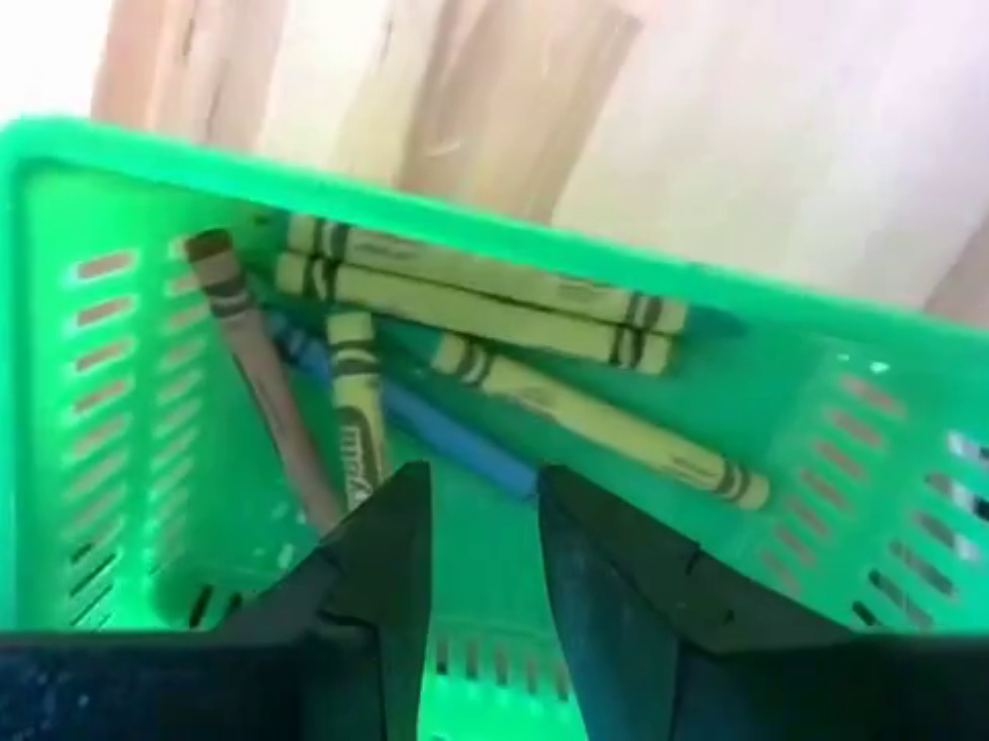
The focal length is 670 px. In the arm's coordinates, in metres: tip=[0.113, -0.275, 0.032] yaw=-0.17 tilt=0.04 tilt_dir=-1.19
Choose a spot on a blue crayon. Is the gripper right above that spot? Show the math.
Blue crayon: at (483, 455)
Going straight down, the gripper lands at: (471, 409)
Error right in the image ≈ 0.003 m
Error up in the image ≈ -0.009 m
Image right, in the arm's axes = (cos(yaw), sin(yaw)) = (cos(-0.17), sin(-0.17)) = (0.986, -0.169)
Image up, in the arm's axes = (-sin(yaw), cos(yaw)) = (0.169, 0.986)
Move = error right × image right + error up × image up = 0.003 × (0.986, -0.169) + (-0.009) × (0.169, 0.986) = (0.001, -0.009) m
Target = tip + move = (0.113, -0.275) + (0.001, -0.009) = (0.114, -0.284) m
Distance to move = √(0.001² + (-0.009)²) = 0.009 m
Lined up (within 0.02 m)? 0.009 < 0.02, so yes
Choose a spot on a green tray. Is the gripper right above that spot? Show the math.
Green tray: at (899, 412)
Going straight down, the gripper lands at: (471, 409)
Error right in the image ≈ 0.076 m
Error up in the image ≈ 0.009 m
Image right, in the arm's axes = (cos(yaw), sin(yaw)) = (cos(-0.17), sin(-0.17)) = (0.986, -0.169)
Image up, in the arm's axes = (-sin(yaw), cos(yaw)) = (0.169, 0.986)
Move = error right × image right + error up × image up = 0.076 × (0.986, -0.169) + 0.009 × (0.169, 0.986) = (0.076, -0.004) m
Target = tip + move = (0.113, -0.275) + (0.076, -0.004) = (0.189, -0.279) m
Distance to move = √(0.076² + (-0.004)²) = 0.076 m
Lined up (within 0.02 m)? 0.076 ≥ 0.02, so no
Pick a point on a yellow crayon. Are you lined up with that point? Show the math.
Yellow crayon: at (536, 291)
Going straight down, the gripper lands at: (471, 409)
Error right in the image ≈ 0.012 m
Error up in the image ≈ 0.026 m
Image right, in the arm's axes = (cos(yaw), sin(yaw)) = (cos(-0.17), sin(-0.17)) = (0.986, -0.169)
Image up, in the arm's axes = (-sin(yaw), cos(yaw)) = (0.169, 0.986)
Move = error right × image right + error up × image up = 0.012 × (0.986, -0.169) + 0.026 × (0.169, 0.986) = (0.016, 0.024) m
Target = tip + move = (0.113, -0.275) + (0.016, 0.024) = (0.129, -0.251) m
Distance to move = √(0.016² + 0.024²) = 0.029 m
Lined up (within 0.02 m)? 0.029 ≥ 0.02, so no
